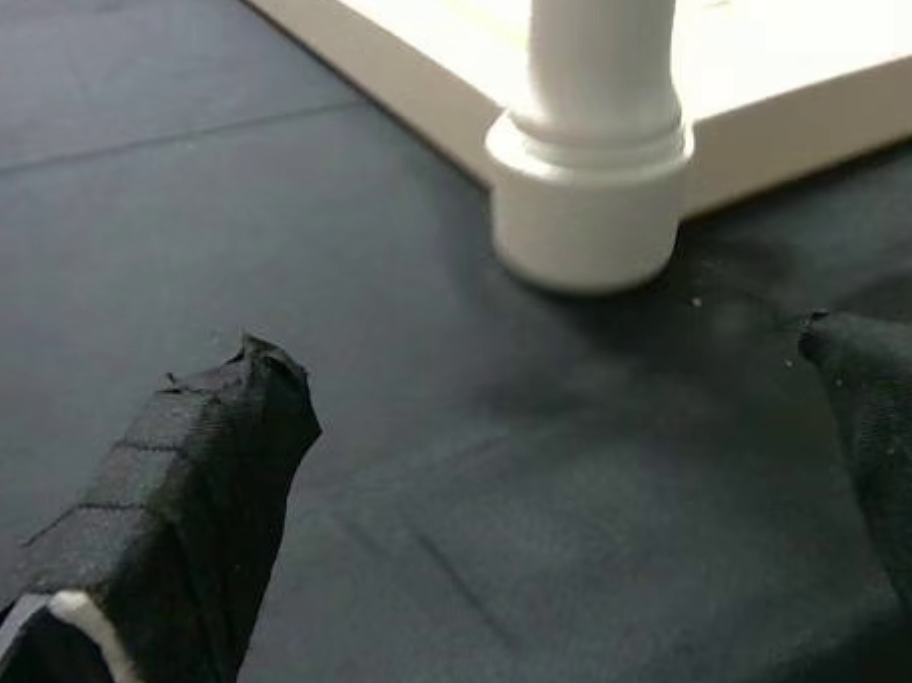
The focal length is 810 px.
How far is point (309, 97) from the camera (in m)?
0.319
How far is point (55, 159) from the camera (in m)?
0.270
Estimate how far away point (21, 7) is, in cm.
43.0
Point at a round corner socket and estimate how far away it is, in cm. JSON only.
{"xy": [582, 217], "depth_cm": 17.5}
